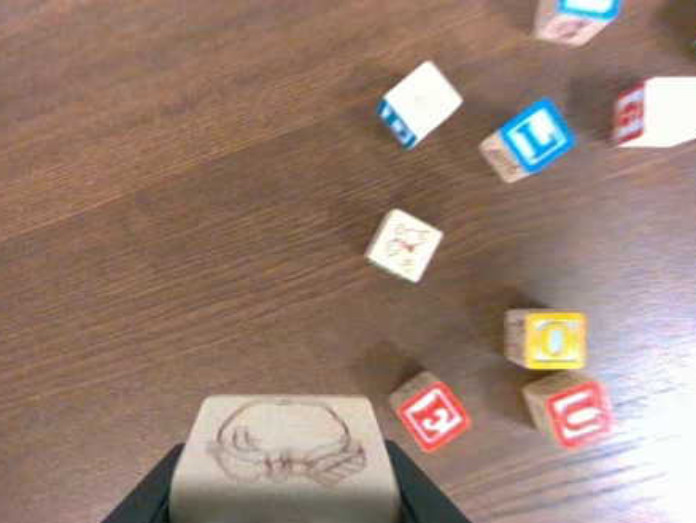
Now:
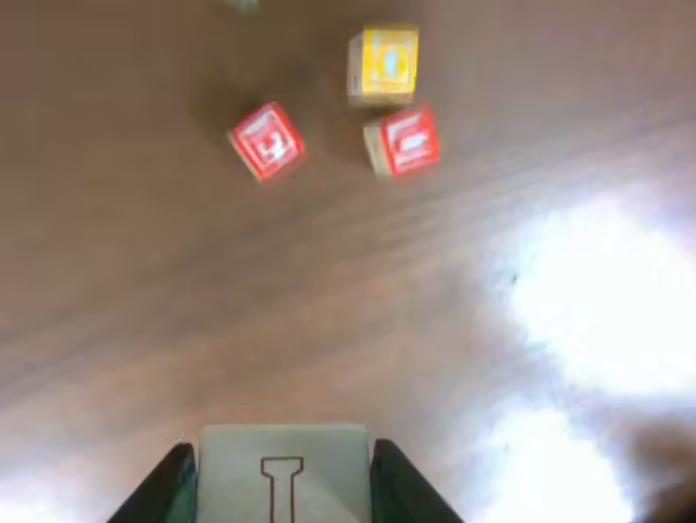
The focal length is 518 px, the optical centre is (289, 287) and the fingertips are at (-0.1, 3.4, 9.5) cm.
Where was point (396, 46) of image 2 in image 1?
[561, 331]
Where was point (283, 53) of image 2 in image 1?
[442, 322]
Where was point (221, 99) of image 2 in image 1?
[382, 361]
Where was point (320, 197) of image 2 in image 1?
[483, 457]
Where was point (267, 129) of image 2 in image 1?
[432, 406]
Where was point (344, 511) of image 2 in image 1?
out of view
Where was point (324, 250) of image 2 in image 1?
[489, 509]
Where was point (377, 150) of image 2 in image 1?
[541, 414]
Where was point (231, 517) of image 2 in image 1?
out of view
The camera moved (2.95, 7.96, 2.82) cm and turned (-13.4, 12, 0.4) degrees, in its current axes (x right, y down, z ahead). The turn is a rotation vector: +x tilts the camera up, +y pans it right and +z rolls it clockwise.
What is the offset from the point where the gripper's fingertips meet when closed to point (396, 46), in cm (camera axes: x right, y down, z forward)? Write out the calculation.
Match in image 1: (561, 331)
Lens distortion: small
Without the rotation = (561, 331) rotated by (13.4, -12, -0.4) degrees = (436, 209)
Parallax in y = 209 - 46 = 163 px
Pixels from centre = 209 - 287 = -78 px
Depth = (focal length · move down - pixels from centre · move ahead) / parallax = (518 · 7.96 - (-78) · 2.82) / 163 = (4123.28 - (-219.96)) / 163 = 4343.24 / 163 = 26.6 cm
Right of the camera = (x - centre x) · depth / focal length = (396 - 289) · 26.6 / 518 = 5.5 cm
Down from the camera = (y - centre y) · depth / focal length = (46 - 287) · 26.6 / 518 = -12.4 cm
Offset = (right, down, depth) - fingertips = (5.5, -12.4, 26.6) - (-0.1, 3.4, 9.5) = (5.6, -15.8, 17.1) cm
If I closed now, would that point be between the fingertips? no
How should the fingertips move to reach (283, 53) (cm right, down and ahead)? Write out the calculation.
Match in image 1: (442, 322)
Lens distortion: small
Without the rotation = (442, 322) rotated by (13.4, -12, -0.4) degrees = (330, 200)
Parallax in y = 200 - 53 = 147 px
Pixels from centre = 200 - 287 = -87 px
Depth = (focal length · move down - pixels from centre · move ahead) / parallax = (518 · 7.96 - (-87) · 2.82) / 147 = (4123.28 - (-245.34)) / 147 = 4368.62 / 147 = 29.7 cm
Right of the camera = (x - centre x) · depth / focal length = (283 - 289) · 29.7 / 518 = -0.3 cm
Down from the camera = (y - centre y) · depth / focal length = (53 - 287) · 29.7 / 518 = -13.4 cm
Offset = (right, down, depth) - fingertips = (-0.3, -13.4, 29.7) - (-0.1, 3.4, 9.5) = (-0.2, -16.8, 20.2) cm
If I closed now, would that point be between the fingertips? no
